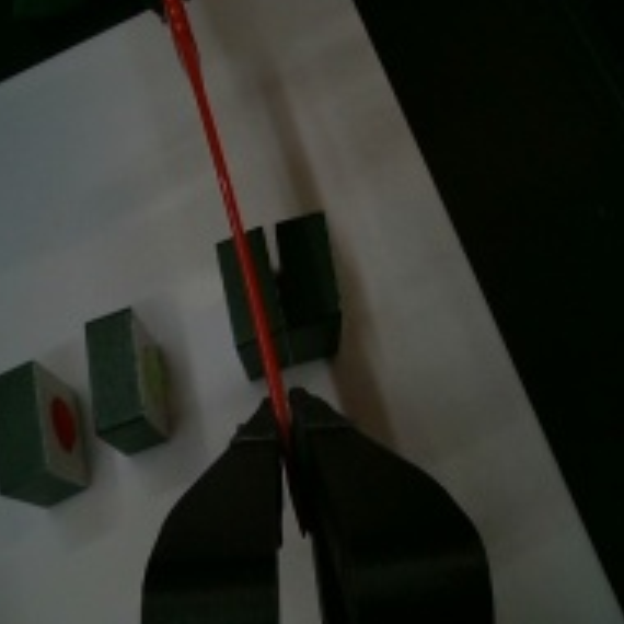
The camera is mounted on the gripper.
the surface at 116,119 behind the surface at 70,376 (depth): 4.1 cm
the surface at 316,21–the surface at 70,376 distance: 18.1 cm
the surface at 559,257 camera range: 22.1 cm
sensor-to-surface at 218,44 distance: 26.9 cm
the surface at 139,563 depth value: 19.3 cm
distance from the surface at 218,44 to the surface at 139,563: 19.7 cm
sensor-to-surface at 316,21 distance: 26.8 cm
